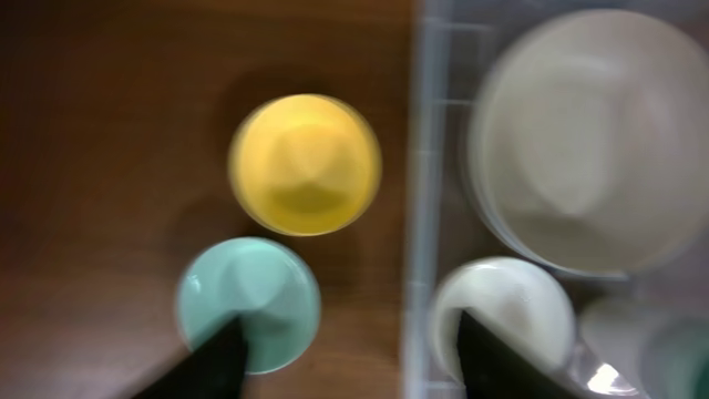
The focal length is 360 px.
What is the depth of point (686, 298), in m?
0.360
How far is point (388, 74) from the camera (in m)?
0.349
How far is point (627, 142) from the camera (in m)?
0.322
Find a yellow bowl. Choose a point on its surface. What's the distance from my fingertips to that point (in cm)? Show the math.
Where the fingertips would meet: pixel (352, 328), depth: about 9.5 cm
Yellow bowl: pixel (304, 151), depth: about 34.9 cm
Forward = object depth - fingertip depth = 34.9 - 9.5 = 25.4 cm
Right of the fingertips: about -4.9 cm
Down from the fingertips: about -8.2 cm
Total distance = sqrt(forward^2 + right^2 + down^2) = sqrt(25.4^2 + (-4.9)^2 + (-8.2)^2) = 27.1 cm
